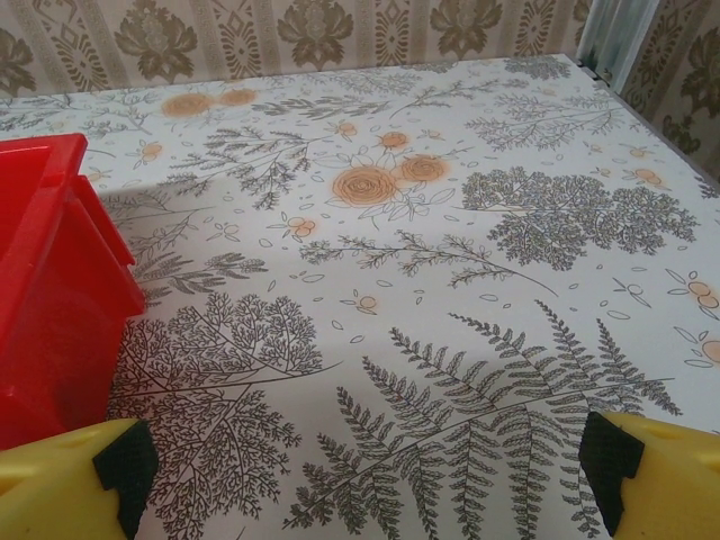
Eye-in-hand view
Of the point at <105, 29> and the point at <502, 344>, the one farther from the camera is the point at <105, 29>.
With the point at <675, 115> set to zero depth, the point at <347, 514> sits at -22.9 cm.
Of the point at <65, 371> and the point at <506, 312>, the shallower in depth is the point at <65, 371>.
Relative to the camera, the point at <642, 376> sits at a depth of 18.3 cm.
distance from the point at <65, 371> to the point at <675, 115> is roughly 47.2 cm
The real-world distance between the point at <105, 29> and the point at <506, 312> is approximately 40.3 cm.
